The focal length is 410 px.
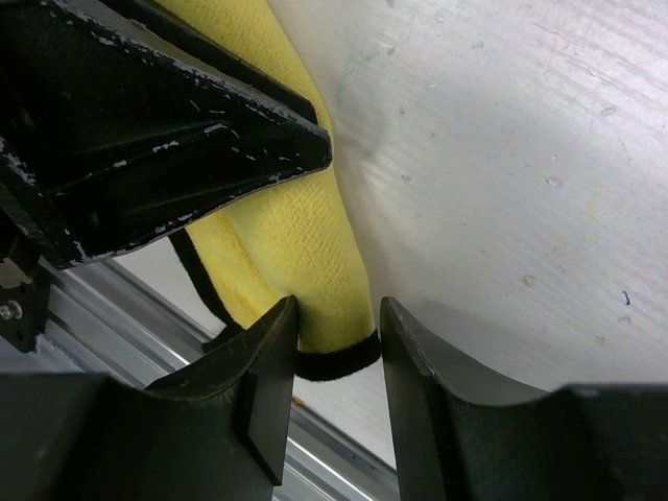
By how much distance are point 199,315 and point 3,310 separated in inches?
5.99

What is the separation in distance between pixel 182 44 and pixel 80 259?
70 millimetres

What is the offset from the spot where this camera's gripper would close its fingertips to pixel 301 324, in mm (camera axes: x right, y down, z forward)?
(-14, 8, 8)

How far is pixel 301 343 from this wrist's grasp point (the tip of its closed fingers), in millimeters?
24

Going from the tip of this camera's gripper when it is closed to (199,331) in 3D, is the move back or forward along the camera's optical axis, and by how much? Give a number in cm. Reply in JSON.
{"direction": "forward", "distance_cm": 7.6}

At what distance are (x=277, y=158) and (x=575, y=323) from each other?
118 millimetres

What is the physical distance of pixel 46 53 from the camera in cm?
8.9

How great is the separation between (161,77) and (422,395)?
0.312 feet

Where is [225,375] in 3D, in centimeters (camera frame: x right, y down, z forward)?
(-2.2, 2.3, 7.8)

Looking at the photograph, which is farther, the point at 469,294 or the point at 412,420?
the point at 469,294

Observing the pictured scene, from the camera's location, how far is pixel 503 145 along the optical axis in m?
0.137

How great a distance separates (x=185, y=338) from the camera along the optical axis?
0.756ft

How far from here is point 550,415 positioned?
37mm

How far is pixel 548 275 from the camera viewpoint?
0.144m

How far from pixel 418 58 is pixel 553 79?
0.044 m

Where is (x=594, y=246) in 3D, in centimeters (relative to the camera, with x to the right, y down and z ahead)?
(8.4, -0.3, 13.5)

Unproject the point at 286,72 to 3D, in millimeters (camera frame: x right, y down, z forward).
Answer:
(-20, -66, 146)

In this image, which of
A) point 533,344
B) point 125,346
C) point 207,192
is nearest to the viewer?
point 207,192

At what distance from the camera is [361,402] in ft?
0.634

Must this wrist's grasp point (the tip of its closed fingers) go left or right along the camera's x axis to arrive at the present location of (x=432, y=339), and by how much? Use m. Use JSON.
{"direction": "right", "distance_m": 0.024}

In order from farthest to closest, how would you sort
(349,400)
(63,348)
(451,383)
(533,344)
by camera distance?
(63,348)
(349,400)
(533,344)
(451,383)

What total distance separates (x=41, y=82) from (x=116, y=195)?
3.2cm

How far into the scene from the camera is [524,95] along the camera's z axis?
0.427 ft

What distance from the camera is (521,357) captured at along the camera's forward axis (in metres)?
0.157

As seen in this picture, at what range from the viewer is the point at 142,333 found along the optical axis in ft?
0.780

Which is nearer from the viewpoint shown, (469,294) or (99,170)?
(99,170)

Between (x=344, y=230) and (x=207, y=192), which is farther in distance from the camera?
(x=344, y=230)
